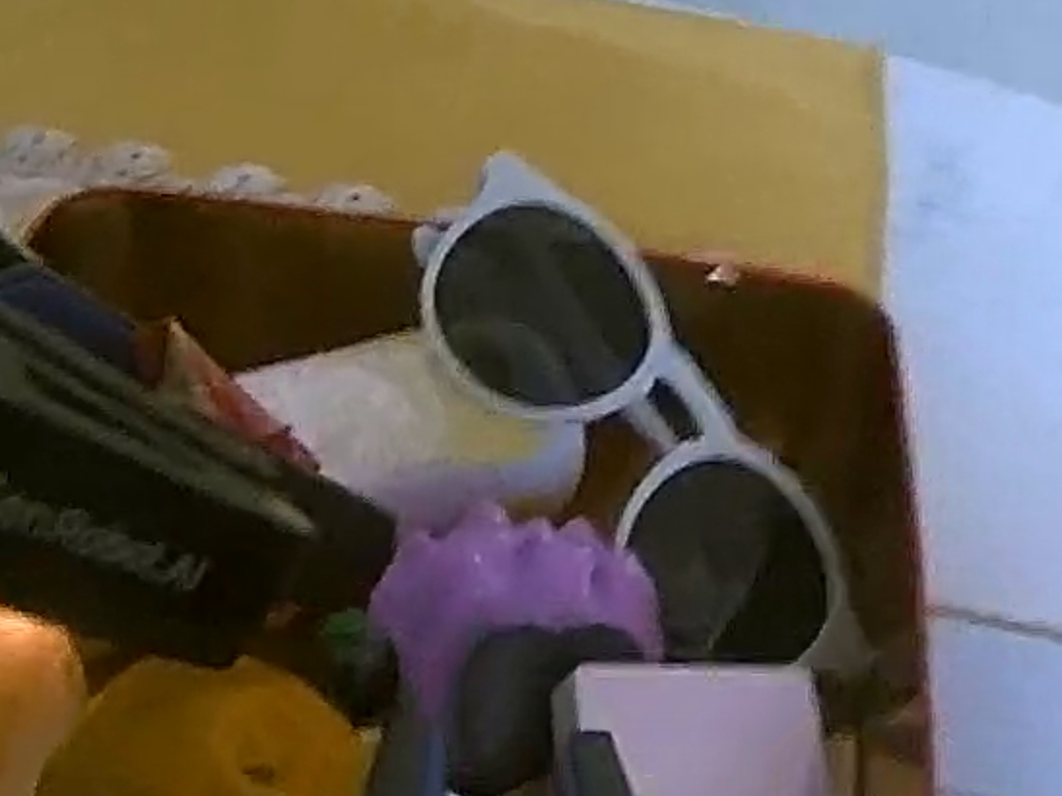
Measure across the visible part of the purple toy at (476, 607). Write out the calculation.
Physical size ≈ 4.4 cm
Endpoints: (384, 634), (636, 561)
Apparent size = sqrt((636 - 384)^2 + (634 - 561)^2) = 262 px
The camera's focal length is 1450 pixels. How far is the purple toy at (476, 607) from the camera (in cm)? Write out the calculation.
Distance from the camera = focal length * physical size / apparent size = 1450 * 4.4 / 262 = 24.4 cm
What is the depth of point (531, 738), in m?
0.225
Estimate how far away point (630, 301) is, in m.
0.275
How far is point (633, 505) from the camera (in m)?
0.266
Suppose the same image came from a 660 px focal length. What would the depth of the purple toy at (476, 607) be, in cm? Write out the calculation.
Distance from the camera = focal length * physical size / apparent size = 660 * 4.4 / 262 = 11.1 cm
